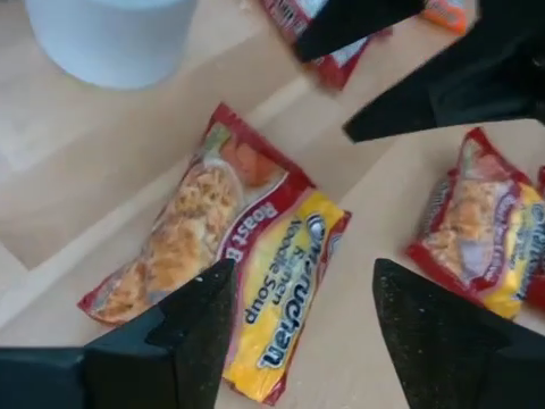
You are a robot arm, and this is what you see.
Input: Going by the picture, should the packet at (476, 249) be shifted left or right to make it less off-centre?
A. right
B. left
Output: B
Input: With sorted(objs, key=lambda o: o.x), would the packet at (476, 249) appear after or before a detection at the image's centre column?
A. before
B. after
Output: B
